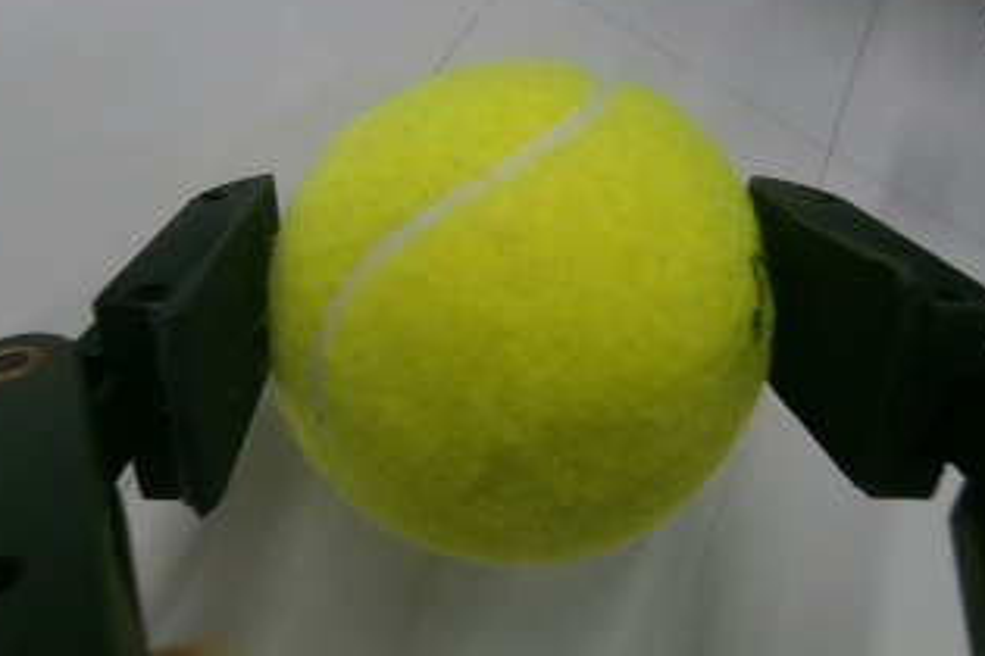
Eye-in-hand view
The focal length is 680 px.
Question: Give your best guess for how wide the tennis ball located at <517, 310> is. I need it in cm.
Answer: About 5.8 centimeters.

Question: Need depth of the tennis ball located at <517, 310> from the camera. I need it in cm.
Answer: About 6.7 centimeters.

